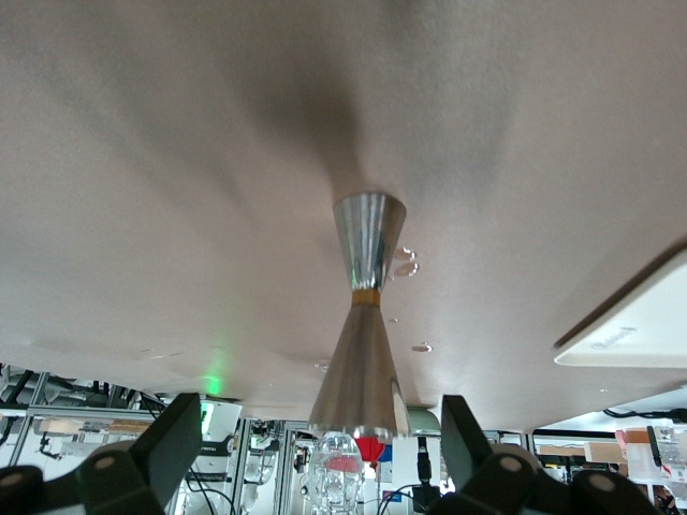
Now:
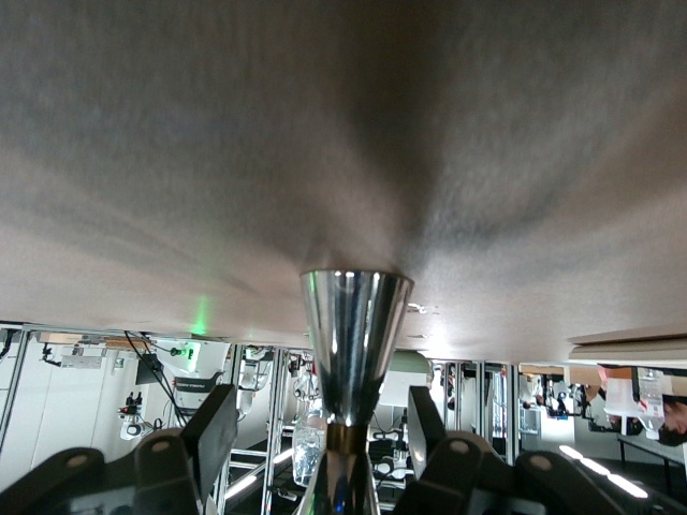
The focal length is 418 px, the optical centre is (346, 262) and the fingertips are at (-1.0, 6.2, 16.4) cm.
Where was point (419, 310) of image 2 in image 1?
[414, 265]
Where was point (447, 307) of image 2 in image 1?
[437, 255]
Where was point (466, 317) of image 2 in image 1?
[456, 277]
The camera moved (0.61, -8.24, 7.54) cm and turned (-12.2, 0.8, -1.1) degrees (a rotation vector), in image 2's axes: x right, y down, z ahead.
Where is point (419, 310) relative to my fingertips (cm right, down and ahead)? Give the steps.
Match in image 1: (414, 265)
Lens distortion: small
Corrected for the turn = (414, 265) rotated by (12.2, -0.8, 1.1) degrees = (410, 176)
Parallax in y = 176 − 310 = -134 px
Pixels from centre = 176 − 262 = -86 px
Depth = (focal length × move down − pixels from centre × move ahead) ÷ parallax = (418 × (-8.24) − (-86) × 7.54) ÷ (-134) = (-3444.32 − (-648.44)) ÷ (-134) = -2795.88 ÷ (-134) = 20.9 cm
Right of the camera = (x − centre x) × depth ÷ focal length = (419 − 346) × 20.9 ÷ 418 = 3.6 cm
Down from the camera = (y − centre y) × depth ÷ focal length = (310 − 262) × 20.9 ÷ 418 = 2.4 cm
Offset = (right, down, depth) − fingertips = (3.6, 2.4, 20.9) − (-1.0, 6.2, 16.4) = (4.6, -3.8, 4.5) cm
Is that point where the fingertips would close? no
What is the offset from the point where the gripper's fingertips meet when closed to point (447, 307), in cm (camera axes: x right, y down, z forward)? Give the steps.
Match in image 1: (437, 255)
Lens distortion: small
Corrected for the turn = (437, 255) rotated by (12.2, -0.8, 1.1) degrees = (434, 166)
Parallax in y = 166 − 307 = -141 px
Pixels from centre = 166 − 262 = -96 px
Depth = (focal length × move down − pixels from centre × move ahead) ÷ parallax = (418 × (-8.24) − (-96) × 7.54) ÷ (-141) = (-3444.32 − (-723.84)) ÷ (-141) = -2720.48 ÷ (-141) = 19.3 cm
Right of the camera = (x − centre x) × depth ÷ focal length = (447 − 346) × 19.3 ÷ 418 = 4.7 cm
Down from the camera = (y − centre y) × depth ÷ focal length = (307 − 262) × 19.3 ÷ 418 = 2.1 cm
Offset = (right, down, depth) − fingertips = (4.7, 2.1, 19.3) − (-1.0, 6.2, 16.4) = (5.7, -4.1, 2.9) cm
Is that point where the fingertips would close? no
